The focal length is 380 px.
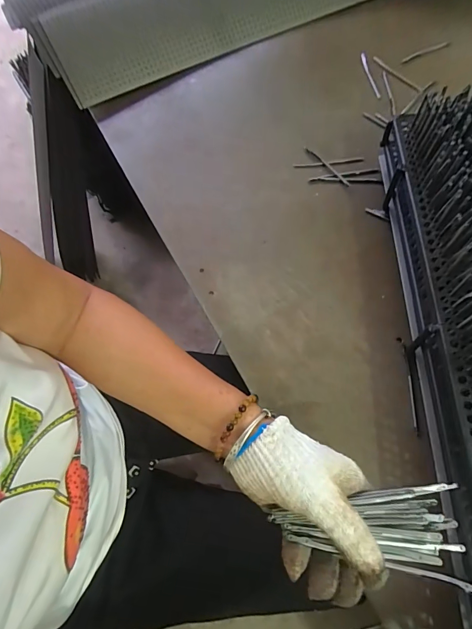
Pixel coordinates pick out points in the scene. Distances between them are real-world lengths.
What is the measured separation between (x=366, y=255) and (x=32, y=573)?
0.477 meters

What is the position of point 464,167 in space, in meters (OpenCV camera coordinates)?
(0.236, -0.151, 0.392)

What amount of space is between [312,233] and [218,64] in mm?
387

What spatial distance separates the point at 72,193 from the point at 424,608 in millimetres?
1084

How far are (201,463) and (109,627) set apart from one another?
238 mm

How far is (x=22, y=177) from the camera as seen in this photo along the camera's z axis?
1.507 metres

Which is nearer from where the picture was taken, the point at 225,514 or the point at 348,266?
the point at 225,514

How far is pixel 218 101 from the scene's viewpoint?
67.2 cm

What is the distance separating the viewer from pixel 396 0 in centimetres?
75.3

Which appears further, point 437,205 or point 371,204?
point 371,204

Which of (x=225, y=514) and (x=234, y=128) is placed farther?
(x=234, y=128)

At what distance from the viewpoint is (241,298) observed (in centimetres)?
49.1

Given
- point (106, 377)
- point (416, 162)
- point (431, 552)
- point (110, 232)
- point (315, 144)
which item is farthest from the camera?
point (110, 232)

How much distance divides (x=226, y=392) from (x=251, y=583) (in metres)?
0.252

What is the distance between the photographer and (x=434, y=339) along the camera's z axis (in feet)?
1.298

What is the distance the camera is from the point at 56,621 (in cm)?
38.2

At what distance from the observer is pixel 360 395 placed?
416 millimetres

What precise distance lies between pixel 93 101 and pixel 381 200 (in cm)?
51.3

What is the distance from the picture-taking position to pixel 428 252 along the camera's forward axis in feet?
1.333

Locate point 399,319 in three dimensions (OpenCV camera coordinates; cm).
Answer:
(19.9, 0.7, 45.3)

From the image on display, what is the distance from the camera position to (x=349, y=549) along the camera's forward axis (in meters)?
0.237

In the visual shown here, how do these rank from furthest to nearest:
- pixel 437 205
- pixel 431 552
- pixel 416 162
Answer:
1. pixel 416 162
2. pixel 437 205
3. pixel 431 552

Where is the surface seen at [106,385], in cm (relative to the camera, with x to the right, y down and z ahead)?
(-12.0, 6.7, 35.2)
